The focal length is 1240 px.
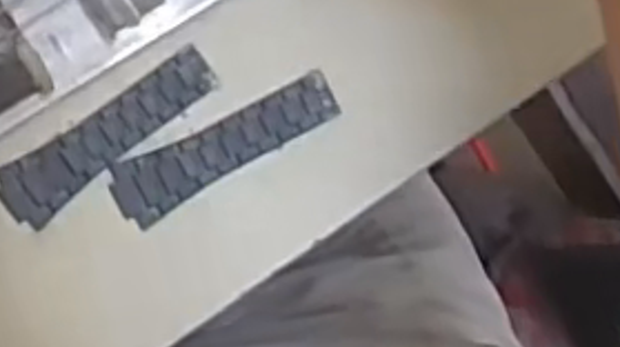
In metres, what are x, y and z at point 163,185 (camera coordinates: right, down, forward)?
(-0.052, 0.004, 0.435)

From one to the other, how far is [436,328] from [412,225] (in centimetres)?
5.8

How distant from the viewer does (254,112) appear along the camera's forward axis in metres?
0.44

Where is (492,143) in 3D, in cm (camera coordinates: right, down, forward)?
(17.3, -2.9, 119.8)

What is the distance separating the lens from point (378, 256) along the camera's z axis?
24.37 inches

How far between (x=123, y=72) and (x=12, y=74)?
4.1 cm

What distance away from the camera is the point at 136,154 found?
43.5cm

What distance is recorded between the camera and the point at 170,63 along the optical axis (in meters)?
0.44

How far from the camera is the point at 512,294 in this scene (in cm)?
101.7

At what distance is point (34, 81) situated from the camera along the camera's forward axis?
41.4 centimetres

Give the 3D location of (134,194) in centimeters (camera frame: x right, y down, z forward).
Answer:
(-6.2, 0.7, 43.3)

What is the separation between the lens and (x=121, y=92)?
0.43 metres

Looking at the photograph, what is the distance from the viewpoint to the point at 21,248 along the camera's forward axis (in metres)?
0.43

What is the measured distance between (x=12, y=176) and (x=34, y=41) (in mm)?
48

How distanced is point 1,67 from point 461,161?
2.755 feet

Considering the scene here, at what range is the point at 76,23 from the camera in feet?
1.40
